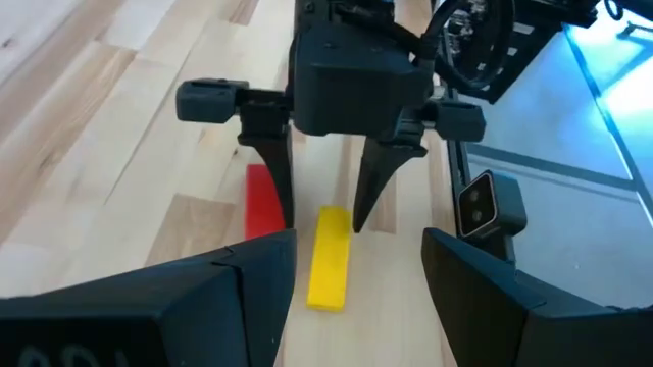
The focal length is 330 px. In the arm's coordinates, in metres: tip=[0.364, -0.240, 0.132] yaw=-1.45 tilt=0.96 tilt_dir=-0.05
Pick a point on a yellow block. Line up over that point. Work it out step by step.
Yellow block: at (328, 284)
Going straight down, the gripper lands at: (298, 327)
Error right in the picture ≈ 0.017 m
Error up in the picture ≈ 0.026 m
Picture right, in the arm's axes = (cos(yaw), sin(yaw)) = (cos(-1.45), sin(-1.45)) = (0.121, -0.993)
Picture up, in the arm's axes = (-sin(yaw), cos(yaw)) = (0.993, 0.121)
Move = error right × picture right + error up × picture up = 0.017 × (0.121, -0.993) + 0.026 × (0.993, 0.121) = (0.028, -0.014) m
Target = tip + move = (0.364, -0.240) + (0.028, -0.014) = (0.392, -0.254) m
Distance to move = √(0.028² + (-0.014)²) = 0.031 m
Already lined up (within 0.02 m)? 0.031 ≥ 0.02, so no
